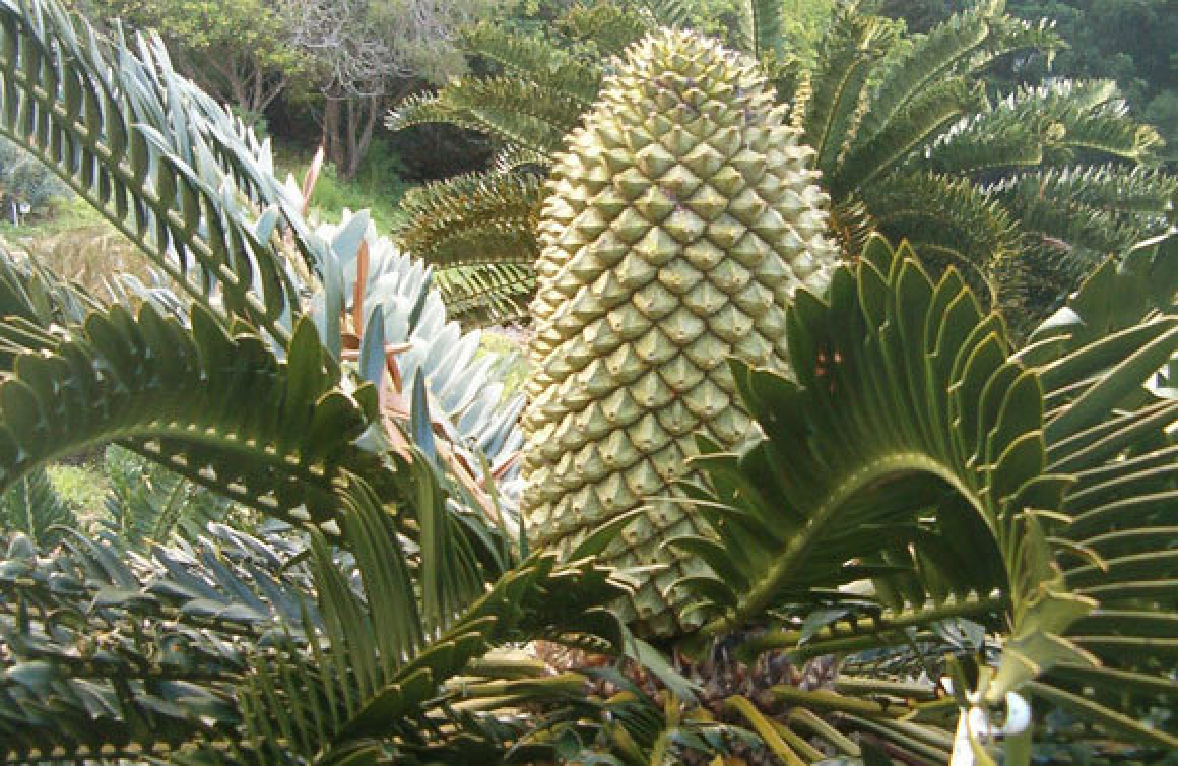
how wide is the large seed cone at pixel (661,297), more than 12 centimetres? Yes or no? Yes.
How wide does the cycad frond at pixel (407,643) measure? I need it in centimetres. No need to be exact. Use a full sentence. The real width of the cycad frond at pixel (407,643) is roughly 20 centimetres.
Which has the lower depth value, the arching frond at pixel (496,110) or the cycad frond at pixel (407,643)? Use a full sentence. In the comparison between the arching frond at pixel (496,110) and the cycad frond at pixel (407,643), the closer to the camera is the cycad frond.
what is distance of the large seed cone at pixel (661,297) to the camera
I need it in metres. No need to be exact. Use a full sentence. The z-distance from the camera to the large seed cone at pixel (661,297) is 1.42 metres.
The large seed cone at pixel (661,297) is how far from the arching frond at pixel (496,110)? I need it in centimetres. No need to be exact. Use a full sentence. The distance of the arching frond at pixel (496,110) from the large seed cone at pixel (661,297) is about 215 centimetres.
